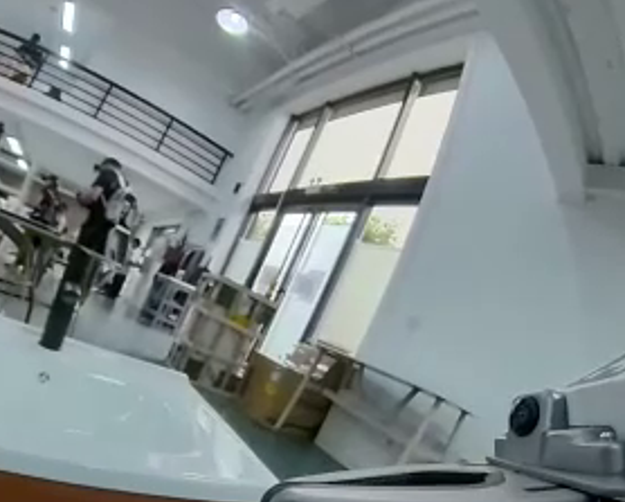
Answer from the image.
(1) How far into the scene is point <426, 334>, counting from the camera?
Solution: 2.58m
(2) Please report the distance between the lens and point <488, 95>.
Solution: 3.26m
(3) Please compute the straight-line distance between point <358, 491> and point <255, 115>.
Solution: 7.18m
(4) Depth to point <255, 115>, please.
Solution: 6.67m
